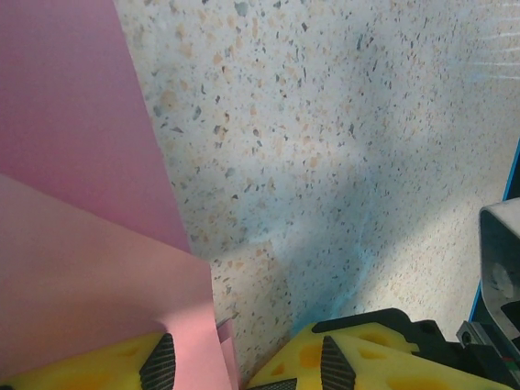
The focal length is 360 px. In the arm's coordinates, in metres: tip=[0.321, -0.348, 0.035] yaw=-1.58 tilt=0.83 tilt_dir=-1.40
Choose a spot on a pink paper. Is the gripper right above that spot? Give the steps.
Pink paper: pixel (48, 110)
Going straight down, the gripper lands at: (206, 324)
Error right in the picture: about -0.031 m
Error up in the picture: about 0.061 m
Picture right, in the arm's axes = (cos(yaw), sin(yaw)) = (cos(-1.58), sin(-1.58)) = (-0.009, -1.000)
Picture up, in the arm's axes = (-sin(yaw), cos(yaw)) = (1.000, -0.009)
Move = error right * picture right + error up * picture up = -0.031 * (-0.009, -1.000) + 0.061 * (1.000, -0.009) = (0.061, 0.030) m
Target = tip + move = (0.321, -0.348) + (0.061, 0.030) = (0.382, -0.318) m
Length of the move = sqrt(0.061^2 + 0.030^2) = 0.068 m
Lined up (within 0.02 m)? 0.068 >= 0.02, so no
